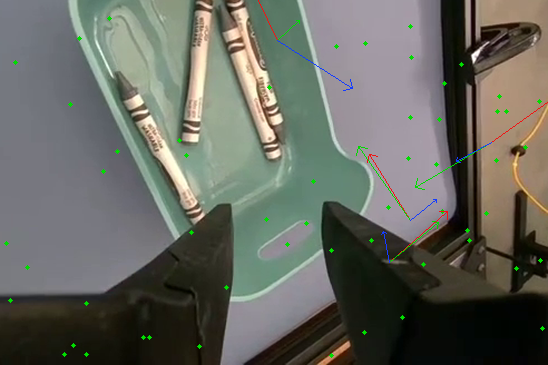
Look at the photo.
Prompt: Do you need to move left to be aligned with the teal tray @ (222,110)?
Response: Yes

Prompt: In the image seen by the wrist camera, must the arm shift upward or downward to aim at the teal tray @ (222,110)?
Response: Up

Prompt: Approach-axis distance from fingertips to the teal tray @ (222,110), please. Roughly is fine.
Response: About 11 centimetres

